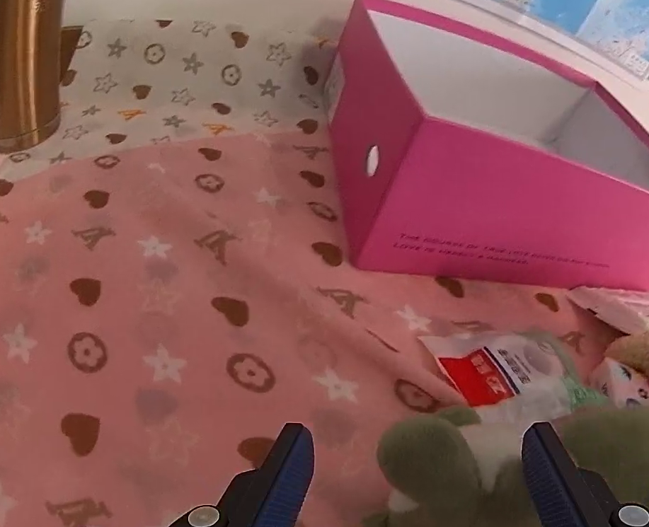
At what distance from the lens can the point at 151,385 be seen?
0.16 metres

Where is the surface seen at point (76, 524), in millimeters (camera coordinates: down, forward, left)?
(81, 111, 90)

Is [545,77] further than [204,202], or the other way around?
[545,77]

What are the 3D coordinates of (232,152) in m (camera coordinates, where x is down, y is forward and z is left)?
(-0.081, 0.306, 0.069)

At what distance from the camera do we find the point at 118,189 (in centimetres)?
24.5

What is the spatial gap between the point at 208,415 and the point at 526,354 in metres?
0.15

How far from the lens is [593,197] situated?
218 mm

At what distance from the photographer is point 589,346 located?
0.24 m

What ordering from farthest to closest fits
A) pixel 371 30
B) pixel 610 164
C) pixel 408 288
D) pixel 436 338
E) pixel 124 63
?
pixel 610 164 > pixel 124 63 > pixel 371 30 > pixel 408 288 > pixel 436 338

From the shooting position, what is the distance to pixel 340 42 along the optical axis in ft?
1.20

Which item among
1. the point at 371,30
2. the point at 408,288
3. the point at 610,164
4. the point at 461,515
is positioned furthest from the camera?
the point at 610,164

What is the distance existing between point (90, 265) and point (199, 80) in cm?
23.0

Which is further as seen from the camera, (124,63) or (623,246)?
(124,63)

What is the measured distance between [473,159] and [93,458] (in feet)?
0.68

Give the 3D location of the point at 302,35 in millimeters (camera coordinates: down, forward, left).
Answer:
(-220, 381, 31)

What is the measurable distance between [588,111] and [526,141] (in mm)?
85

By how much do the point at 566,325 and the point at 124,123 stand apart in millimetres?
356

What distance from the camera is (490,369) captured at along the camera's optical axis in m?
0.19

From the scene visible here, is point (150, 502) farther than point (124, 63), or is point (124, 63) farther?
point (124, 63)

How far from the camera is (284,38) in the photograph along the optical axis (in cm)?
37.7

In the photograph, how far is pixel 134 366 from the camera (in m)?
0.16

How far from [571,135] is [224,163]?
396mm

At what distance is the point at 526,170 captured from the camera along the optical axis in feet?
0.66
